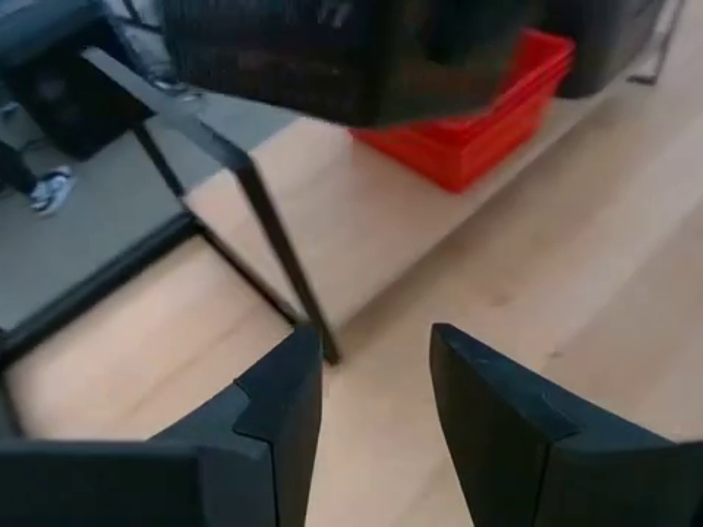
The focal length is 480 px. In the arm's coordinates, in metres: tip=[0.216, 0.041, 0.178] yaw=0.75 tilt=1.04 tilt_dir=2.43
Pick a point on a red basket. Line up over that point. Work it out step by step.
Red basket: pixel (451, 148)
Spot straight below the gripper: (416, 526)
Offset right in the picture ≈ 0.050 m
Offset up in the picture ≈ 0.209 m
Picture right, in the arm's axes = (cos(yaw), sin(yaw)) = (cos(0.75), sin(0.75)) = (0.732, 0.682)
Picture up, in the arm's axes = (-sin(yaw), cos(yaw)) = (-0.682, 0.732)
Move = offset right × picture right + offset up × picture up = 0.050 × (0.732, 0.682) + 0.209 × (-0.682, 0.732) = (-0.106, 0.187) m
New position = tip + move = (0.216, 0.041) + (-0.106, 0.187) = (0.110, 0.228) m
Length of the move = √((-0.106)² + 0.187²) = 0.215 m
Already lined up (within 0.02 m)? 0.215 ≥ 0.02, so no
